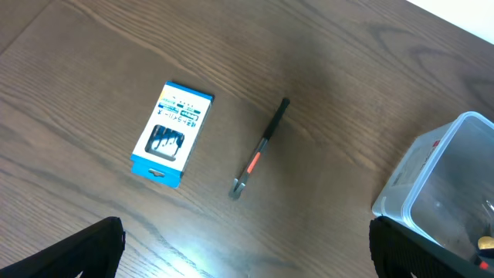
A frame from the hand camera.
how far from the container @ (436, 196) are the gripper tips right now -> 44.2 centimeters.
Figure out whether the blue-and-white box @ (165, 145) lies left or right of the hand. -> Left.
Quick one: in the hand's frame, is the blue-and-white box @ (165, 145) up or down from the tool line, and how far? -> Down 10.3 centimeters.
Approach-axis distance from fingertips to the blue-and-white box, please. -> 26.3 centimeters.
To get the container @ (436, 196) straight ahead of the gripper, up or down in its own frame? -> Down.
